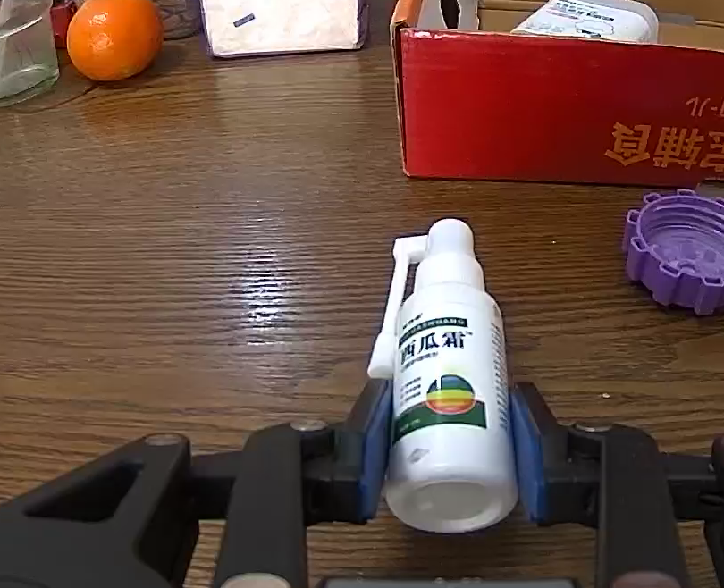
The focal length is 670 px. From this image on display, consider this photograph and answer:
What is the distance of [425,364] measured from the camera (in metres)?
0.15

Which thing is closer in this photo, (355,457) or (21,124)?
(355,457)

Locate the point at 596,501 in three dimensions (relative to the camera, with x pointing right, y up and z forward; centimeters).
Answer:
(3.5, -3.3, 9.5)

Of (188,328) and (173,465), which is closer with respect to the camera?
(173,465)

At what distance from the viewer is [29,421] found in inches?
8.20

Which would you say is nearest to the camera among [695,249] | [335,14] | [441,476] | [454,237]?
[441,476]

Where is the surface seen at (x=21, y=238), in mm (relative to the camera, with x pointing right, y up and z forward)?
(-160, 22, 284)

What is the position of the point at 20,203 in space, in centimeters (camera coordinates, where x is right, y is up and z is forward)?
(-17.4, 4.1, 30.4)

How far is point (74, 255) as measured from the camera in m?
0.27

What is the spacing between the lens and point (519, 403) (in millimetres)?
128

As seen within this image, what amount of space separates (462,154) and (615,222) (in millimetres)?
71

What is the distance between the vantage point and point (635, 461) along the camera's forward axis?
8.7cm

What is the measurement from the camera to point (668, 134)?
250 mm

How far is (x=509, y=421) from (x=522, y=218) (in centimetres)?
14.4

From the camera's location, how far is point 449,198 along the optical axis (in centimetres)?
27.9

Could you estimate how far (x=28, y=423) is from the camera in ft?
0.68

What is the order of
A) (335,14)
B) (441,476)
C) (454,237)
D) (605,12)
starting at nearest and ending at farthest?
(441,476) < (454,237) < (605,12) < (335,14)

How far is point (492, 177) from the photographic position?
0.28 metres

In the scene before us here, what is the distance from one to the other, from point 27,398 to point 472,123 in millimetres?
202

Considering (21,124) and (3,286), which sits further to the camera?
(21,124)

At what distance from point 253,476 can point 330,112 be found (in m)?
0.28

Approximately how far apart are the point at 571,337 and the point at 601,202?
8.0cm

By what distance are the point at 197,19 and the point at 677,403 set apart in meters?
0.40
